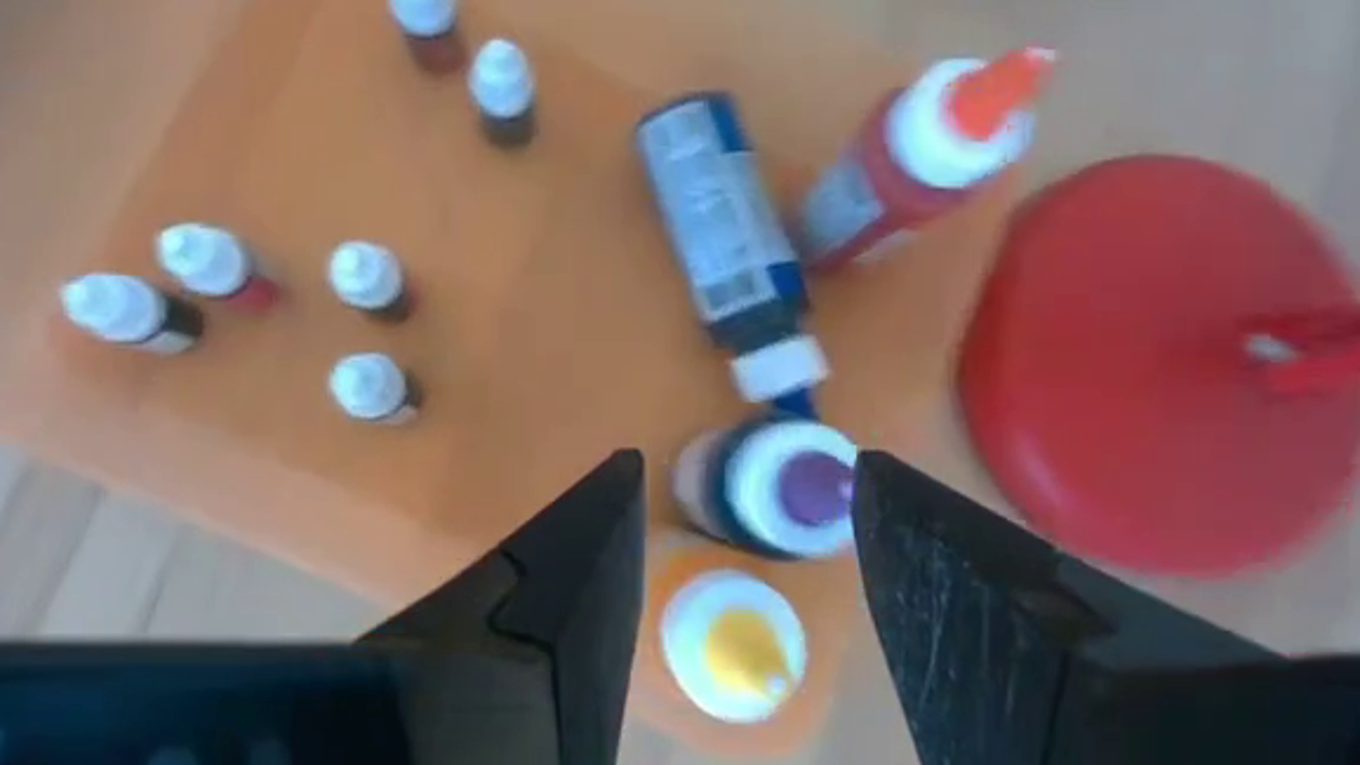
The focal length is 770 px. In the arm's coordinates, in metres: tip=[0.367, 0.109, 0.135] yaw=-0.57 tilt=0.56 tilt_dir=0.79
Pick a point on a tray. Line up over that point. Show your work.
Tray: pixel (271, 441)
Spot straight below the gripper: (640, 496)
Offset right in the picture: about -0.115 m
Offset up in the picture: about 0.016 m
Picture right, in the arm's axes = (cos(yaw), sin(yaw)) = (cos(-0.57), sin(-0.57)) = (0.842, -0.540)
Picture up, in the arm's axes = (-sin(yaw), cos(yaw)) = (0.540, 0.842)
Move = offset right * picture right + offset up * picture up = -0.115 * (0.842, -0.540) + 0.016 * (0.540, 0.842) = (-0.088, 0.076) m
Target = tip + move = (0.367, 0.109) + (-0.088, 0.076) = (0.279, 0.185) m
Distance to move = sqrt((-0.088)^2 + 0.076^2) = 0.116 m
Lined up before the move (within 0.02 m)? 0.116 >= 0.02, so no
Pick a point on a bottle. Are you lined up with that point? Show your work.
Bottle: pixel (714, 201)
Spot straight below the gripper: (640, 496)
Offset right in the picture: about 0.017 m
Offset up in the picture: about 0.087 m
Picture right, in the arm's axes = (cos(yaw), sin(yaw)) = (cos(-0.57), sin(-0.57)) = (0.842, -0.540)
Picture up, in the arm's axes = (-sin(yaw), cos(yaw)) = (0.540, 0.842)
Move = offset right * picture right + offset up * picture up = 0.017 * (0.842, -0.540) + 0.087 * (0.540, 0.842) = (0.061, 0.064) m
Target = tip + move = (0.367, 0.109) + (0.061, 0.064) = (0.428, 0.173) m
Distance to move = sqrt(0.061^2 + 0.064^2) = 0.088 m
Lined up (within 0.02 m)? 0.088 >= 0.02, so no
